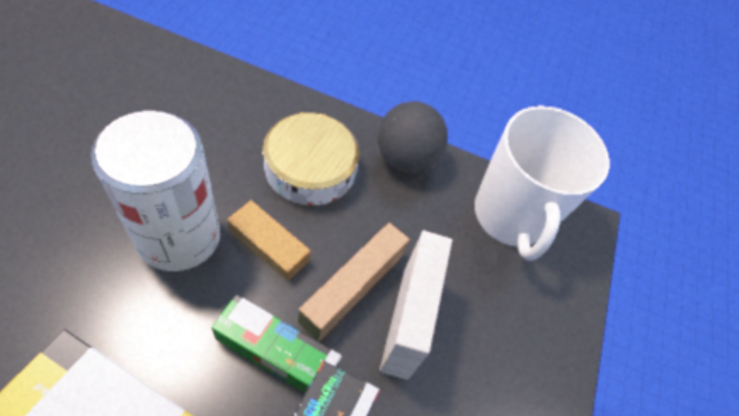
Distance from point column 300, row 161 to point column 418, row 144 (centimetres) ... 10
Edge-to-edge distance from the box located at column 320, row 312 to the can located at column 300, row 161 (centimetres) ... 6
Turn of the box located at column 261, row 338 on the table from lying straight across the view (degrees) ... 29
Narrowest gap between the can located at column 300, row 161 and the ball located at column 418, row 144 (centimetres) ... 2
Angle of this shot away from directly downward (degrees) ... 33
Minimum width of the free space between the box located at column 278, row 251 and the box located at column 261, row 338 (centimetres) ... 4
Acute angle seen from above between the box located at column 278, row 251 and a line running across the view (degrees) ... 40
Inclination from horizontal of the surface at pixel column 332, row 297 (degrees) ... 0
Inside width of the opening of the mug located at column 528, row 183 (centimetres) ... 9
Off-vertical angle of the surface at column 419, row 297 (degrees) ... 90
